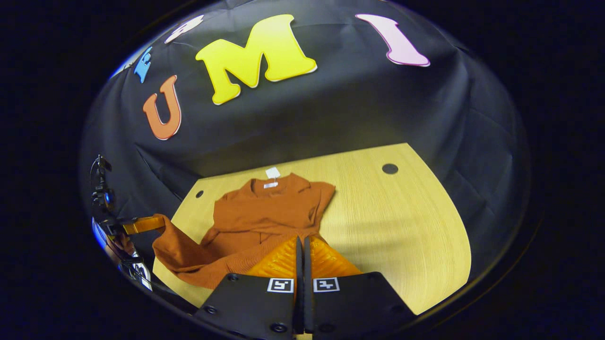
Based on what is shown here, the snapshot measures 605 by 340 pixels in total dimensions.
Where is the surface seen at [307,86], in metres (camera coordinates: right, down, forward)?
(0.012, -0.281, 0.365)

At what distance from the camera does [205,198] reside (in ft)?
1.968

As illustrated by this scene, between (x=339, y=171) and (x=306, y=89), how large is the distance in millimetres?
323

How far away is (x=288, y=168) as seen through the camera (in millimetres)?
609

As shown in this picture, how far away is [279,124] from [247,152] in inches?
7.78

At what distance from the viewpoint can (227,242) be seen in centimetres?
34.9

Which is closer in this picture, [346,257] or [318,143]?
[346,257]

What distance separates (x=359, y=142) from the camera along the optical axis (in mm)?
538

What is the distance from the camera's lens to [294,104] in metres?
0.409

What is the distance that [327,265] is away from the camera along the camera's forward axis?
0.088m

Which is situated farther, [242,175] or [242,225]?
[242,175]

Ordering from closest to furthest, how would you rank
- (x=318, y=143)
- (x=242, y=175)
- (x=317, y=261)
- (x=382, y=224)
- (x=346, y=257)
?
(x=317, y=261), (x=346, y=257), (x=382, y=224), (x=318, y=143), (x=242, y=175)

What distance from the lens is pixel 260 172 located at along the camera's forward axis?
648 millimetres

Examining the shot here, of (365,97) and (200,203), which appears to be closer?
(365,97)

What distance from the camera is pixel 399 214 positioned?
31.1cm

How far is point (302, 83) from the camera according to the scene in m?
0.359

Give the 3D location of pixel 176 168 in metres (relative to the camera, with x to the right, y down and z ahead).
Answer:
(-0.711, -0.034, 0.633)

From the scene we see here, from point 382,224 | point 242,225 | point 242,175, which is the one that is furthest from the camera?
point 242,175

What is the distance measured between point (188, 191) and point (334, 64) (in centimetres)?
102.4

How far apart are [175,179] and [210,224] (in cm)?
50.9

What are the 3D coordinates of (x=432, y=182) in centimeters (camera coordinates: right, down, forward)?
(39.6, 2.8, 34.2)

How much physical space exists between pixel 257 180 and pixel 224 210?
19.6 centimetres

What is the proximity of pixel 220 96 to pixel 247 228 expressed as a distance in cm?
47.2
